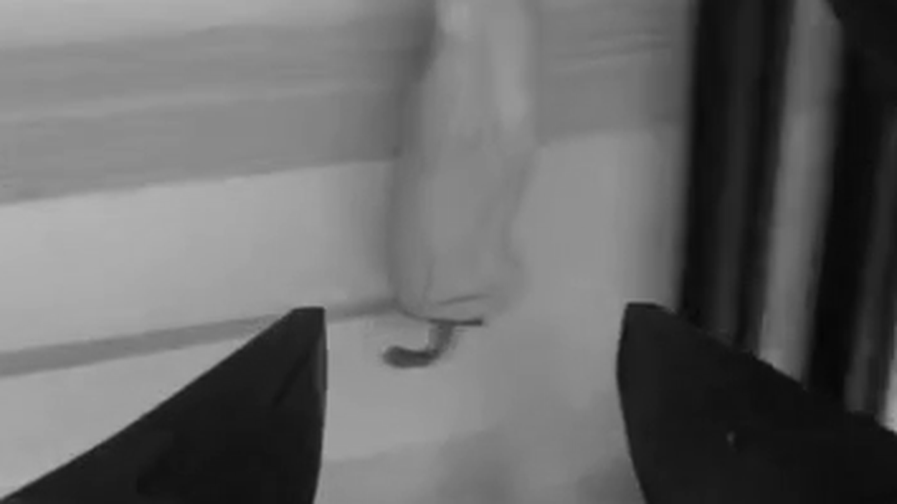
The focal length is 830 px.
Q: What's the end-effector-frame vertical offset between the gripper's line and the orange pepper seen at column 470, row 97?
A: Looks like 1.0 cm up.
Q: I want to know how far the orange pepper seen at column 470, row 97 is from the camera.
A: Approximately 19.5 cm.
